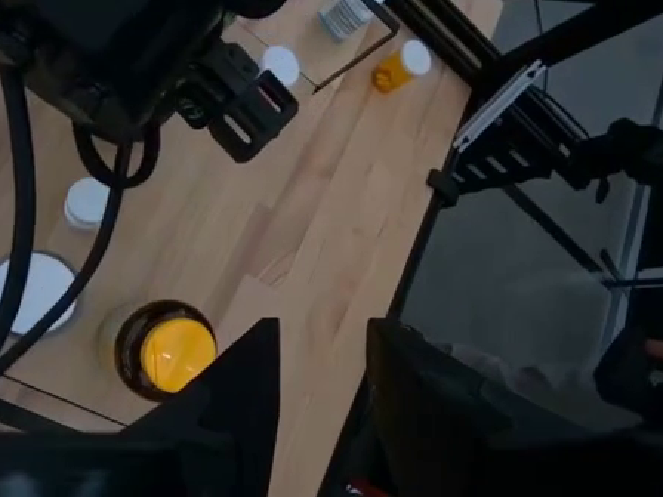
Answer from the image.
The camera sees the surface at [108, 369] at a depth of 39.8 cm.
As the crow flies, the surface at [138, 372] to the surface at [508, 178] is 77.6 cm.
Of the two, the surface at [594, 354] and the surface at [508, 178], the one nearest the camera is the surface at [508, 178].
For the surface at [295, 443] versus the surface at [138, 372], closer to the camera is the surface at [138, 372].
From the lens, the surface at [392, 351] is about 8.7 cm away.
